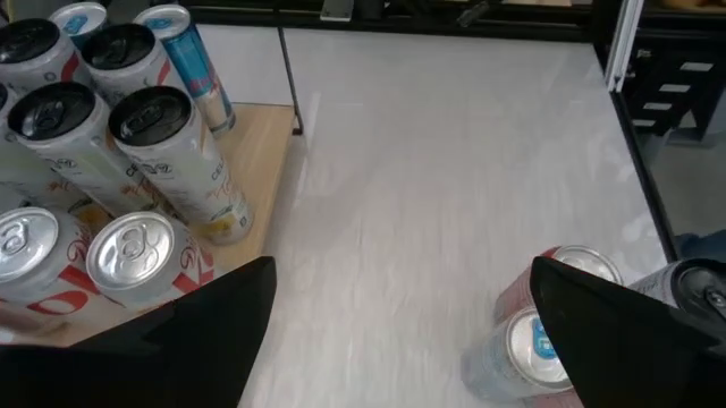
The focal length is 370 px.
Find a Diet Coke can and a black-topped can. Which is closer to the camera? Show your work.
Diet Coke can: at (150, 264), depth ≈ 22.5 cm
Black-topped can: at (125, 54), depth ≈ 27.4 cm
Comparison: 22.5 < 27.4
Closer to the camera: Diet Coke can
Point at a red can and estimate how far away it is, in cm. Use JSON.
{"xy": [581, 256], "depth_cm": 27.3}
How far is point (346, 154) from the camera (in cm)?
47.9
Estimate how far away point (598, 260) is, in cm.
27.2
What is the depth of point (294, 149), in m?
0.48
